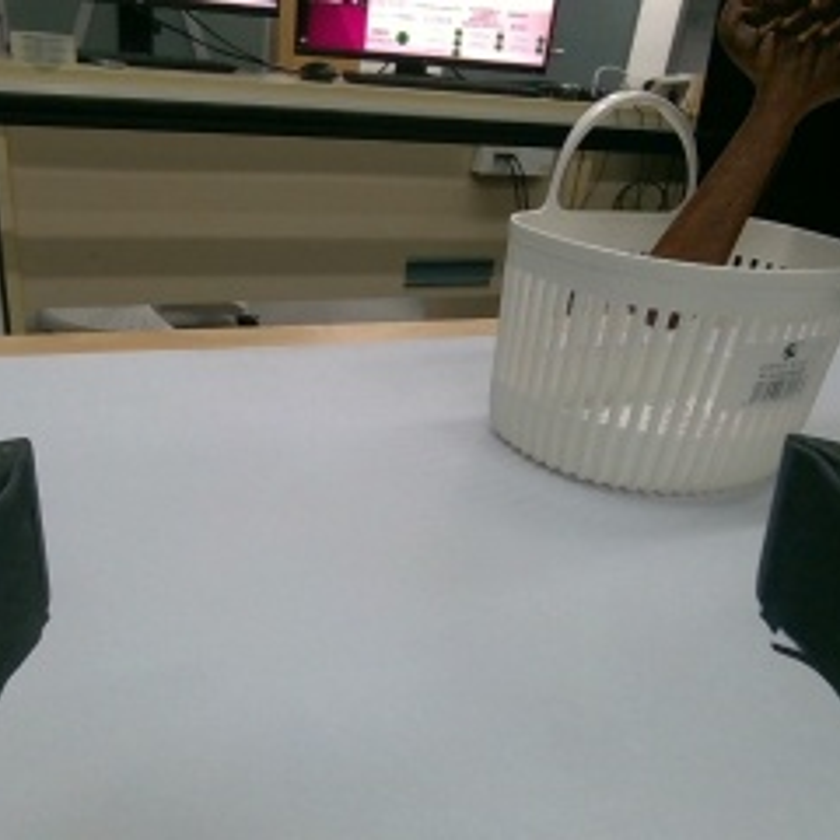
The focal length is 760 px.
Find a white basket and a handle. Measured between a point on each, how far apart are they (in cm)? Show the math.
White basket: at (659, 358), depth ≈ 29.7 cm
Handle: at (687, 138), depth ≈ 37.1 cm
Difference across the image ≈ 12.4 cm
Depth difference = 37.1 − 29.7 = 7.4 cm
Total distance = √(difference across the image² + depth difference²) = √(12.4² + 7.4²) = 14.4 cm
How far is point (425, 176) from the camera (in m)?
1.535
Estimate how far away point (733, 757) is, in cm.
20.0
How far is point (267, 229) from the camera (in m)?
1.489
